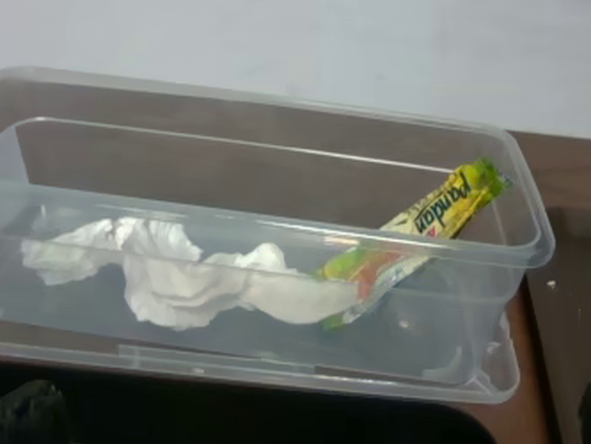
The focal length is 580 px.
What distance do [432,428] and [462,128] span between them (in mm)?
180

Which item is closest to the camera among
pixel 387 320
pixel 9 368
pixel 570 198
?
pixel 9 368

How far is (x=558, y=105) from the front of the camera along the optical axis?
59.4 centimetres

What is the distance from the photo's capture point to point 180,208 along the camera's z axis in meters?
0.26

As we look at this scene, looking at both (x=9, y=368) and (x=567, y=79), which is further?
(x=567, y=79)

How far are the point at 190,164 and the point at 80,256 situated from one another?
4.27 inches

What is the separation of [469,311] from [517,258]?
43mm

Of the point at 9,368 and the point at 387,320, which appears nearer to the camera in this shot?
the point at 9,368

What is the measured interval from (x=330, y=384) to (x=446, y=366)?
6.3 cm

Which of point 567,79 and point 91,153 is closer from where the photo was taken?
point 91,153

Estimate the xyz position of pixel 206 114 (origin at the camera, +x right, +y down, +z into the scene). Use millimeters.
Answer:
(-55, -67, 361)

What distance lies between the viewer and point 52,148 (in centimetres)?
38.4

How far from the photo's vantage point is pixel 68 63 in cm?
61.9

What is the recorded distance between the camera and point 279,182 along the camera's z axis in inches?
15.04

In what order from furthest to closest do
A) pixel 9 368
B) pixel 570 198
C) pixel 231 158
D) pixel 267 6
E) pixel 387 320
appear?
pixel 267 6
pixel 570 198
pixel 231 158
pixel 387 320
pixel 9 368

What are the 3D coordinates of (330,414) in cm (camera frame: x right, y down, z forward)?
(1.6, 8.5, 25.7)

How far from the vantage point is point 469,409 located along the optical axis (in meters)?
0.30

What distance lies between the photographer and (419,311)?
283mm

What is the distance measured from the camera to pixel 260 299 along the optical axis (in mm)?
299

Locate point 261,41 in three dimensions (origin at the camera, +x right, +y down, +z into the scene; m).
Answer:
(-0.034, -0.185, 0.587)

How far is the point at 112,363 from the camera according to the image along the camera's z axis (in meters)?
0.31

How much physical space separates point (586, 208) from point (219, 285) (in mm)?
342

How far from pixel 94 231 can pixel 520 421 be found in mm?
235
